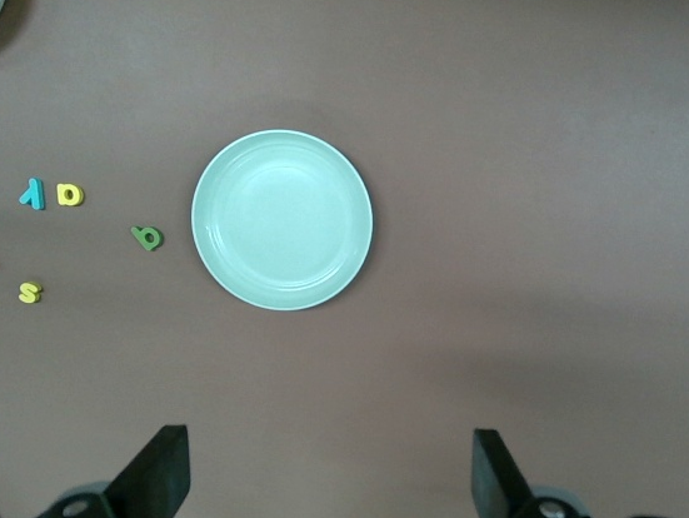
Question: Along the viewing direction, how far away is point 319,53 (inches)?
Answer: approximately 20.6 inches

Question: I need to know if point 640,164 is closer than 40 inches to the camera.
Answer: yep

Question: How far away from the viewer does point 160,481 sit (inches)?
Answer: approximately 5.2 inches

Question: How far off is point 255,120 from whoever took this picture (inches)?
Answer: approximately 21.3 inches

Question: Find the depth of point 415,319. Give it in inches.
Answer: approximately 22.6 inches

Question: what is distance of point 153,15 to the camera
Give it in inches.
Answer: approximately 20.7 inches

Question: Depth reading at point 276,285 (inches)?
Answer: approximately 22.3 inches

